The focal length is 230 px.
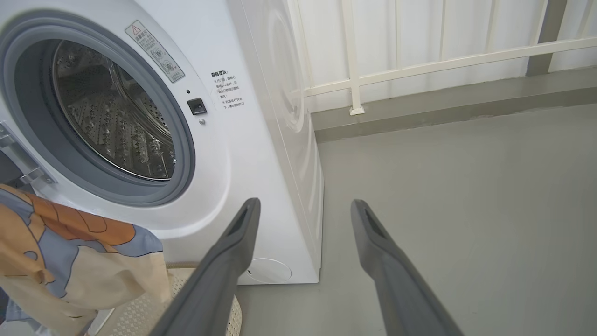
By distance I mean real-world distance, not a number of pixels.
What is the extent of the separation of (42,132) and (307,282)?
1.910 feet

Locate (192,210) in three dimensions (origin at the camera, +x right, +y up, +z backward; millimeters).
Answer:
(-203, -83, -437)

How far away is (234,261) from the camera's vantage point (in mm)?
75

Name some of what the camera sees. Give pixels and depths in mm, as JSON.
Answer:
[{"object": "round cap", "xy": [267, 269], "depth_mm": 490}, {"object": "white railing", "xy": [423, 68], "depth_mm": 995}]

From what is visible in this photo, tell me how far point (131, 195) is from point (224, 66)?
0.350 meters

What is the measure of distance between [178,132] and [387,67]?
3.230 ft

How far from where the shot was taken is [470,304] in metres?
0.416

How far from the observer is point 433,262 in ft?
1.644

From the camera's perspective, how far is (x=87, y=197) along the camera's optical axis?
0.456m

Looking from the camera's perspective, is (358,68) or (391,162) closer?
(391,162)

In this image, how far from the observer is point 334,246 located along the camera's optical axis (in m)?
0.604

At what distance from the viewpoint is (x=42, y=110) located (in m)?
0.382

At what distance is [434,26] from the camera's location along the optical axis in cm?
91.7

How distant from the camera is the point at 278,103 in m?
0.366

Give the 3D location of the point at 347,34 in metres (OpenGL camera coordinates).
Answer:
(0.201, 0.543, -0.933)

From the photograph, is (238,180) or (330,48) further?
(330,48)

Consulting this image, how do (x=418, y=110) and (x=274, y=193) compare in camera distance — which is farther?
(x=418, y=110)

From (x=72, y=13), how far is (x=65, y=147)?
0.907 ft
